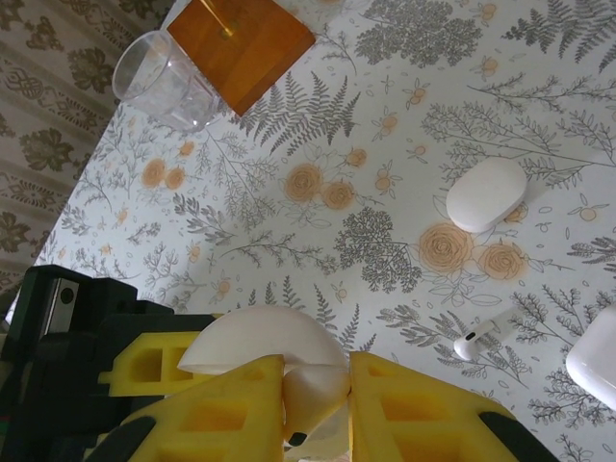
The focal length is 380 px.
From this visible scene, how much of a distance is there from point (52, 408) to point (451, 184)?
289 mm

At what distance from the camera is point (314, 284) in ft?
1.097

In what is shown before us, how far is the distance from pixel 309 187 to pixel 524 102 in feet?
0.640

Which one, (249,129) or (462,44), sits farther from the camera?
(249,129)

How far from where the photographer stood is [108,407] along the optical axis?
0.125 metres

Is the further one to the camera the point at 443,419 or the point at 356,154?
the point at 356,154

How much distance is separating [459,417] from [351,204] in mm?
284

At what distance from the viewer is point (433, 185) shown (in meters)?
0.313

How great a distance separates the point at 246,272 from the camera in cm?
36.9

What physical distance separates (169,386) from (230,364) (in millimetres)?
37

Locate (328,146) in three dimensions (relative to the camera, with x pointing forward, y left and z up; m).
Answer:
(0.369, -0.018, 0.082)

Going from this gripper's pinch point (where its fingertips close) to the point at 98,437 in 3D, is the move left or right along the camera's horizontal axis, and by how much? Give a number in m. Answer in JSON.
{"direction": "left", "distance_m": 0.066}

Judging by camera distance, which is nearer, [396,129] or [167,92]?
[396,129]

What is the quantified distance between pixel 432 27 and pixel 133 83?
32.4 cm

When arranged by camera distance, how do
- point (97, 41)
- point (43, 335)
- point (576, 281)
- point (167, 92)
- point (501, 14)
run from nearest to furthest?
point (43, 335), point (576, 281), point (501, 14), point (167, 92), point (97, 41)

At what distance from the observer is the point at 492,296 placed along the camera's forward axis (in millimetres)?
271

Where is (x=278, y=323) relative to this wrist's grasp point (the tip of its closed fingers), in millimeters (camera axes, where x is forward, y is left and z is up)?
(4, 9, 12)

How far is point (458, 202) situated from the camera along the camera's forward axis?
276 mm

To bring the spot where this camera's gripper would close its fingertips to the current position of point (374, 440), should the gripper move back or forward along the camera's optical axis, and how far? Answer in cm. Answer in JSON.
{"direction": "back", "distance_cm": 3.6}

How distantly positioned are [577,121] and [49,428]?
35.6cm

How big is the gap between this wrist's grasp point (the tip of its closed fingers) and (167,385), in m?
0.054

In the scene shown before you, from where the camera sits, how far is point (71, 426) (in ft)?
0.385

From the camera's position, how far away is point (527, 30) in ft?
1.035

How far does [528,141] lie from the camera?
29.0 cm

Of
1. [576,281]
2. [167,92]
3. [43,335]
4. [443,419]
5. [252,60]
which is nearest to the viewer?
[443,419]

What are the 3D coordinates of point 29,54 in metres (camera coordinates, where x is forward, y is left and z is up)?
(0.512, 0.388, 0.243)

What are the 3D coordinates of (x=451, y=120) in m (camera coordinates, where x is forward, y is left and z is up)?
(0.322, -0.121, 0.095)
